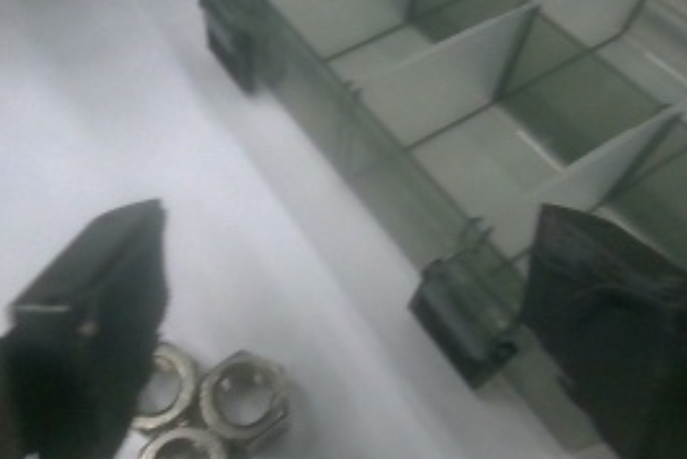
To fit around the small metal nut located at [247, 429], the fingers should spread 22 millimetres.
